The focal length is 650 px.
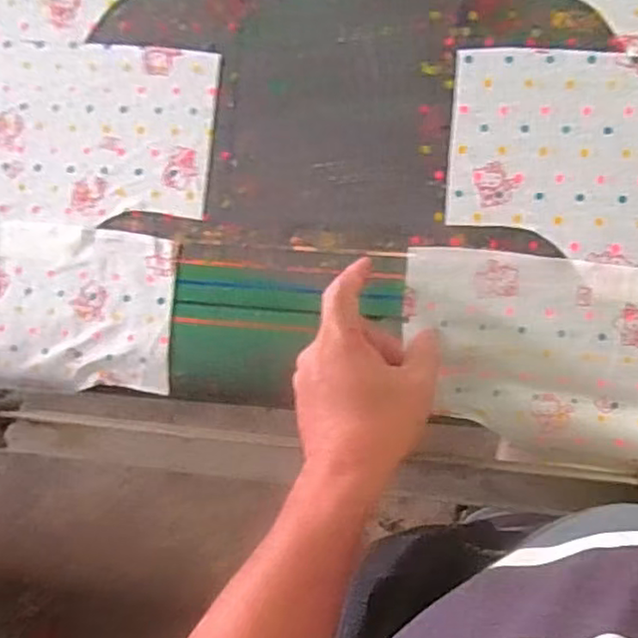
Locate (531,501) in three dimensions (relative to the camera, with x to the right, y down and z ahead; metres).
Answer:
(0.160, 0.138, 0.458)

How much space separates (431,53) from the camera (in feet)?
1.68

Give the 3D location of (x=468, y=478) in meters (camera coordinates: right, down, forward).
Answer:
(0.116, 0.124, 0.479)

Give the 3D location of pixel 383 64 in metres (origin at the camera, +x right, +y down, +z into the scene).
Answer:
(0.054, -0.185, 0.526)

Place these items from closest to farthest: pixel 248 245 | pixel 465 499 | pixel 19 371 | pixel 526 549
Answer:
pixel 526 549 < pixel 465 499 < pixel 248 245 < pixel 19 371

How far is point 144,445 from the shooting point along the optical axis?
56.2 centimetres

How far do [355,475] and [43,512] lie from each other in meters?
1.51

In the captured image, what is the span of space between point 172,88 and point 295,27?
0.352ft

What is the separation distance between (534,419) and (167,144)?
1.180 feet

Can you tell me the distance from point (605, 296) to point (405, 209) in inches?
6.39

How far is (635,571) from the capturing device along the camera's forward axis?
0.29 m

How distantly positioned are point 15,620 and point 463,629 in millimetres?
1767

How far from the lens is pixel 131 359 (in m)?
0.57

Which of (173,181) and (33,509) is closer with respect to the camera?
(173,181)

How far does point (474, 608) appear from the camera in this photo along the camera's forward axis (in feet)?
1.02

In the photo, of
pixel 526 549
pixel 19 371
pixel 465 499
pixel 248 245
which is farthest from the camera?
pixel 19 371

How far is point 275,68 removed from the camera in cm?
55.1

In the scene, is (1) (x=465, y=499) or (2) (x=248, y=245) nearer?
(1) (x=465, y=499)

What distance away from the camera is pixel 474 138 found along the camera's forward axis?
19.57 inches

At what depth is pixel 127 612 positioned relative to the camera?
157.1cm

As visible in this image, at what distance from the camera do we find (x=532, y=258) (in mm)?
474

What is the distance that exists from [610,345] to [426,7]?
0.28 meters
